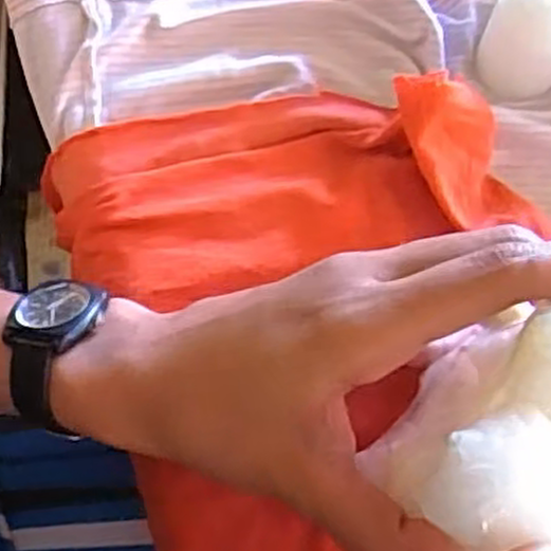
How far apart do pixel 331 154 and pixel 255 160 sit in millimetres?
30

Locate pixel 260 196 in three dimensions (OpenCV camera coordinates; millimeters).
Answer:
(-7, -31, 331)

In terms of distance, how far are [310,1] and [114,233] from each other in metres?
0.127

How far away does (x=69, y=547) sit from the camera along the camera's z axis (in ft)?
1.405

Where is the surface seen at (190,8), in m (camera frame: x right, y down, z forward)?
(-0.037, -0.111, 0.356)

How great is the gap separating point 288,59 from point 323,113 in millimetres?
28

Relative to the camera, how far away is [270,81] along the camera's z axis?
1.136 feet

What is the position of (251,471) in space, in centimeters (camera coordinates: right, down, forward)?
(-0.8, 5.8, 24.2)

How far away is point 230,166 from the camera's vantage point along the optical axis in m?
0.336

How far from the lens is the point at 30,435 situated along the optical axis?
0.459m

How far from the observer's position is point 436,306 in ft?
0.730

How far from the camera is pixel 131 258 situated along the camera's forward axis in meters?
0.318

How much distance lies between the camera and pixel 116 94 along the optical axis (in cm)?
34.2

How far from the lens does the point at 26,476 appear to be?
0.444 meters

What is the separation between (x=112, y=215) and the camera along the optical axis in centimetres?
32.3
